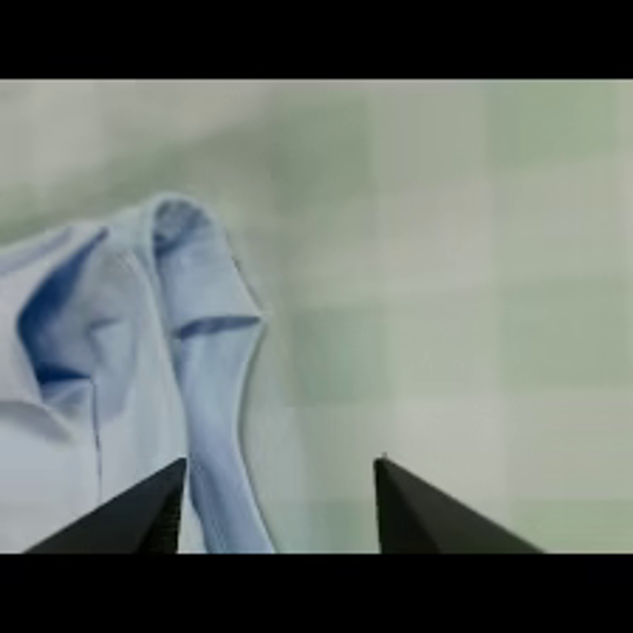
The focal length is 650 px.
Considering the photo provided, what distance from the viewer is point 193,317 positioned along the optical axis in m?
0.293

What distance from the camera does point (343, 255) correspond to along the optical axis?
0.264m

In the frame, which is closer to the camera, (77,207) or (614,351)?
(614,351)

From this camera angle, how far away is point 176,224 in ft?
0.953

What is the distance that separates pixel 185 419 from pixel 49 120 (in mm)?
159

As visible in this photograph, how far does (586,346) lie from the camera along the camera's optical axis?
0.232 metres

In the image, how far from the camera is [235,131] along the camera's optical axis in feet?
0.907

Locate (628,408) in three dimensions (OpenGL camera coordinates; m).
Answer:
(0.124, -0.020, -0.229)

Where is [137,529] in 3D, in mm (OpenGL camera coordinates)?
(-31, -40, -146)

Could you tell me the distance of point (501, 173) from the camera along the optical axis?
0.773 feet

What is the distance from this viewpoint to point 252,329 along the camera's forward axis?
0.284 meters

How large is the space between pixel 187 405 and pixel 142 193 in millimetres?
100

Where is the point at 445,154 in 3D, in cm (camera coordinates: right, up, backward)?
(6.4, 7.4, -24.3)

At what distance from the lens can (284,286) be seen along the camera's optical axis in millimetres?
275

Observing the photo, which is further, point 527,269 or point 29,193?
point 29,193

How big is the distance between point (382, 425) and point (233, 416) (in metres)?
0.068

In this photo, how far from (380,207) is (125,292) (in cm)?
12.2

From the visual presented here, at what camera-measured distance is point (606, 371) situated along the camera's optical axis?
23.1 centimetres

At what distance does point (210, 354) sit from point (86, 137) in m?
0.120

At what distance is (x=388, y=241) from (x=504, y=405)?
0.077 m
